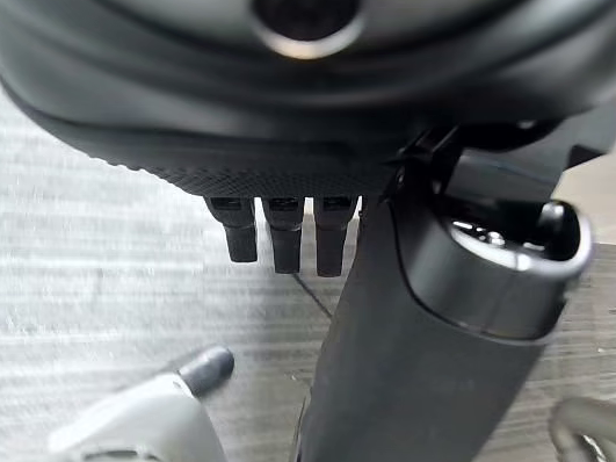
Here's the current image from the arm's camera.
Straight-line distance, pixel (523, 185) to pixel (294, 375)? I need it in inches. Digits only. 24.3
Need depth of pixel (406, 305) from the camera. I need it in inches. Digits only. 2.7
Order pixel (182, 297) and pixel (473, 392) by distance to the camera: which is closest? pixel (473, 392)
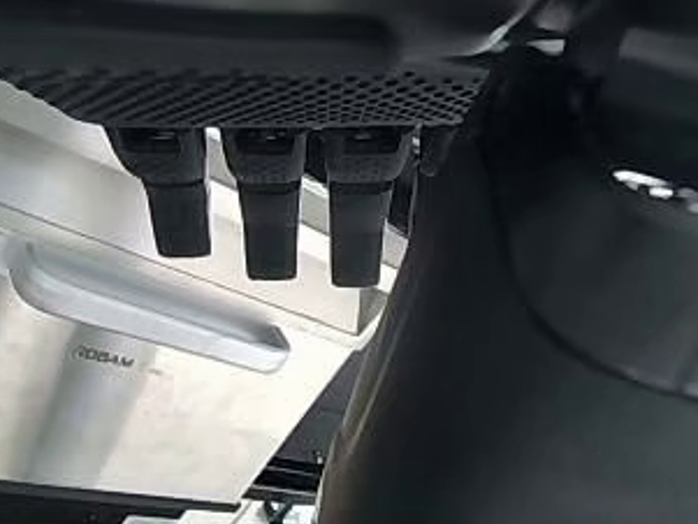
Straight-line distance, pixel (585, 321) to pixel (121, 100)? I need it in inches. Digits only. 2.5
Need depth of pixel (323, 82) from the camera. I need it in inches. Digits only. 3.3
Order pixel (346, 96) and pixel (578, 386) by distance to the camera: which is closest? pixel (578, 386)
